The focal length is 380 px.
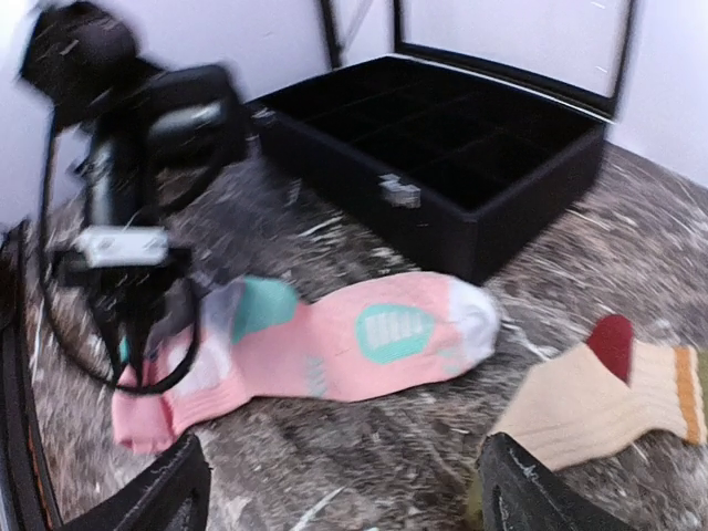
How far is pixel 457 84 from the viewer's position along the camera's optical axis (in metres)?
0.429

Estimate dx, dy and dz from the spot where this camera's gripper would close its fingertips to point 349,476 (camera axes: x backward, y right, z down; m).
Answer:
(-0.098, 0.003, 0.067)

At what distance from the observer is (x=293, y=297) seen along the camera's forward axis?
28.3cm

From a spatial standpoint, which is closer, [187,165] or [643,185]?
[187,165]

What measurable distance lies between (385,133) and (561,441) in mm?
310

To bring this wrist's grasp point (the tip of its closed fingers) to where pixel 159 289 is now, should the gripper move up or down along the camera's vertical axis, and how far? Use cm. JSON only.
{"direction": "up", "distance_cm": 4.1}

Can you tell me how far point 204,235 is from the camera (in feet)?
1.231

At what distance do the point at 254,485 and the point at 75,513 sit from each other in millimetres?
140

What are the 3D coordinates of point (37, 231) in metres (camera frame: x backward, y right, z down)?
(-0.466, -0.488, -0.055)

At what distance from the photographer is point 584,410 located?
0.188m

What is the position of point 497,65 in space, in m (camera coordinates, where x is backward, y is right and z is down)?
(-0.396, 0.189, -0.246)

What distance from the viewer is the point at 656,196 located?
325 mm

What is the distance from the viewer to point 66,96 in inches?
6.76

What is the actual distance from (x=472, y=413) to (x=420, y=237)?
0.128 meters

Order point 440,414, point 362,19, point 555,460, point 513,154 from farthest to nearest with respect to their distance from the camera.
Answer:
point 362,19 → point 513,154 → point 440,414 → point 555,460

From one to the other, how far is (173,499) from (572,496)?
0.274 ft

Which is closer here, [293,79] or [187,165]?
[187,165]

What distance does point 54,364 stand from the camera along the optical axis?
27.3cm

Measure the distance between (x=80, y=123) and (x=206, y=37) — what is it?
55.0 centimetres

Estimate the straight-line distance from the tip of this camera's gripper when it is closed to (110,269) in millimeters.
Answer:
130

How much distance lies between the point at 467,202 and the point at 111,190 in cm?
26.4

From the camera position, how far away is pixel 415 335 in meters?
0.225

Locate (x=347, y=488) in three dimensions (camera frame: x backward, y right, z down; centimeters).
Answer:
(-18.7, 0.2, 12.4)

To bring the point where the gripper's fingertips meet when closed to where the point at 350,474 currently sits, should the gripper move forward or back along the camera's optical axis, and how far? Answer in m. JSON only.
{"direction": "forward", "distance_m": 0.099}

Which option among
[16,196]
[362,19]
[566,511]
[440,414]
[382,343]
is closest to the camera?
[566,511]

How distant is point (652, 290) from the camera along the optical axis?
243 mm
